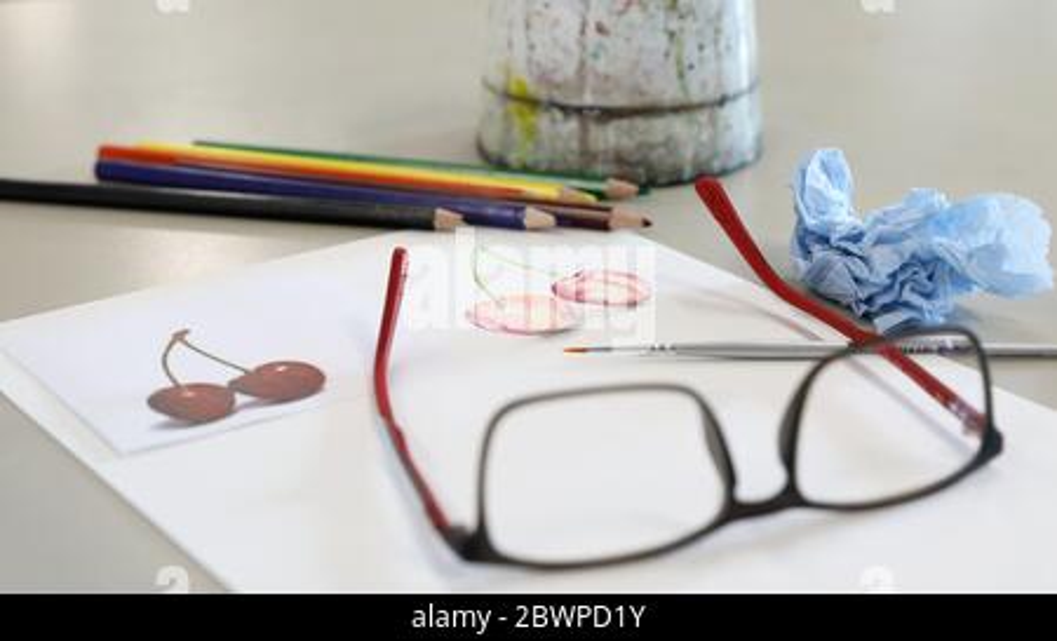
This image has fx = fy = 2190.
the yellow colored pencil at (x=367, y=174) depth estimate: 755 millimeters
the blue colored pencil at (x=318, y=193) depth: 750 millimeters
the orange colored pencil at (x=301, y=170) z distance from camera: 758 millimeters
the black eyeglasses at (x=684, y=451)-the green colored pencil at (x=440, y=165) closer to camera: the black eyeglasses
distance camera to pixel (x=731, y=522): 563 millimeters
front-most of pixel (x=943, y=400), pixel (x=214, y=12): pixel (x=943, y=400)
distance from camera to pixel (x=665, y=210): 763 millimeters
